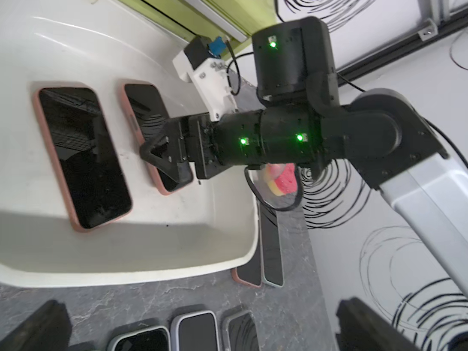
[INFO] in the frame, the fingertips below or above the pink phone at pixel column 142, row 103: below
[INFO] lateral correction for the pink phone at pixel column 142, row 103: left
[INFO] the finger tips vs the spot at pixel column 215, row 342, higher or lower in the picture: higher
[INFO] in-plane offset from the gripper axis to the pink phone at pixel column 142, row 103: left: 8.1 cm; down: 4.0 cm
